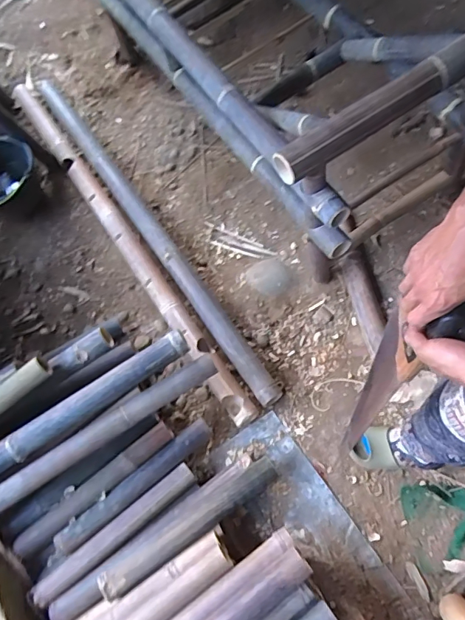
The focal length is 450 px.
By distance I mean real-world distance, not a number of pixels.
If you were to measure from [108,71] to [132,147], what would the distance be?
0.449 m

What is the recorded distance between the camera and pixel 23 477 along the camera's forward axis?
1065 millimetres

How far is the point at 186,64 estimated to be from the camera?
125.3 centimetres

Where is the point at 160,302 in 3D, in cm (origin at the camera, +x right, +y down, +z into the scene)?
(-22.7, -2.4, 141.3)

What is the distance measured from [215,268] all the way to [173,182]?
0.401 meters

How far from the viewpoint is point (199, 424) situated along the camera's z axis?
126.9 centimetres

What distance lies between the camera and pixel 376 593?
1089mm

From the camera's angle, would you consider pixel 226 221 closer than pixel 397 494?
No

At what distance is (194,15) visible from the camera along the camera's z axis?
1919 millimetres

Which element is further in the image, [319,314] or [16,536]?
[319,314]

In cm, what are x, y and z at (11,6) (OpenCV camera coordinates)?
(-108.2, -148.7, 219.1)

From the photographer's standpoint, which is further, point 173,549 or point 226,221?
point 226,221

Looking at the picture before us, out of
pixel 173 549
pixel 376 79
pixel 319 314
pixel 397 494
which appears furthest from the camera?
pixel 376 79

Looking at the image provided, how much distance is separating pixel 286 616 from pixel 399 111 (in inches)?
42.04

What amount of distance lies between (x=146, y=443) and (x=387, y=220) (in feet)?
3.187

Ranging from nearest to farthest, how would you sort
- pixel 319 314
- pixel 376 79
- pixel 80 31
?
pixel 319 314 < pixel 376 79 < pixel 80 31

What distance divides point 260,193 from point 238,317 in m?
0.498

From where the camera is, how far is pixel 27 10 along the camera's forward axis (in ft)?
7.121

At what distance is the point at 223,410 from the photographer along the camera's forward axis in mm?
1345

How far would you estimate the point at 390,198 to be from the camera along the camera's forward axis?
1481 mm

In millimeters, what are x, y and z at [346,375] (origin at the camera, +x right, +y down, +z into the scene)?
(334, 191, 1311)

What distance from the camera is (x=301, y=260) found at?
4.868ft

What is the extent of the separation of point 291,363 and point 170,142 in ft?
3.277
